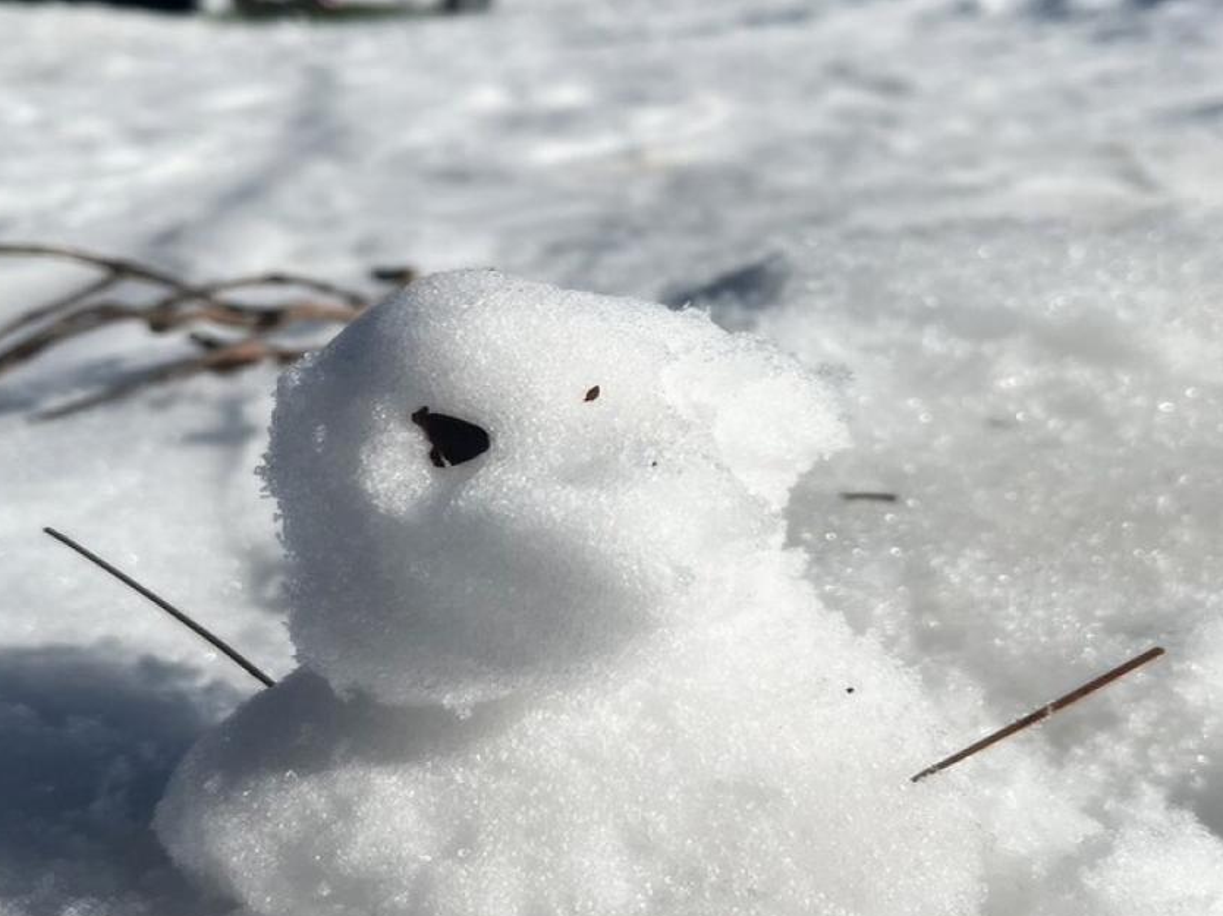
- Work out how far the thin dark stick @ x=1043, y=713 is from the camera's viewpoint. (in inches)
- Approx. 17.2 in
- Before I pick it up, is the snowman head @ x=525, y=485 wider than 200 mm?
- No
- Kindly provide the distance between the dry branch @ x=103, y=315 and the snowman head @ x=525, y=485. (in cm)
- Approx. 41.1 cm
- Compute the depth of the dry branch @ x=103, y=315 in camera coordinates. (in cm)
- Approx. 75.7 cm
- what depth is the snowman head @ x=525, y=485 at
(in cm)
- Approx. 39.2 cm
